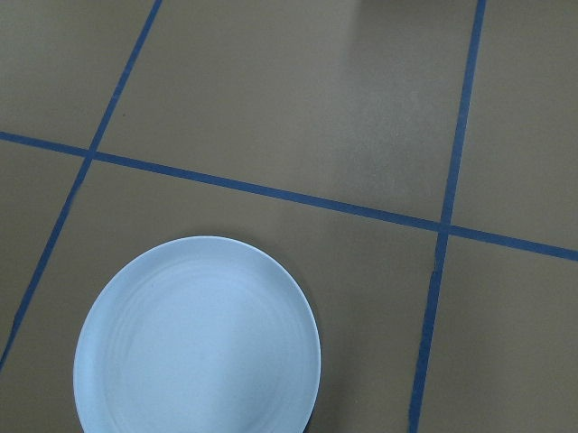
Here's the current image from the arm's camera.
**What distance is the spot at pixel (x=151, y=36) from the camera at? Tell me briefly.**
In this image, the depth of the spot at pixel (x=151, y=36) is roughly 532 mm.

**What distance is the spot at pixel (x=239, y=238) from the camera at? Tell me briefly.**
In this image, the depth of the spot at pixel (x=239, y=238) is roughly 440 mm.

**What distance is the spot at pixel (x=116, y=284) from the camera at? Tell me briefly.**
In this image, the depth of the spot at pixel (x=116, y=284) is roughly 413 mm.

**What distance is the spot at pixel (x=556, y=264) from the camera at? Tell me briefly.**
In this image, the depth of the spot at pixel (x=556, y=264) is roughly 399 mm.

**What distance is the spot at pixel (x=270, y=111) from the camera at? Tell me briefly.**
In this image, the depth of the spot at pixel (x=270, y=111) is roughly 482 mm.

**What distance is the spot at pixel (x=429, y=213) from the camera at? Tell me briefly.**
In this image, the depth of the spot at pixel (x=429, y=213) is roughly 426 mm.

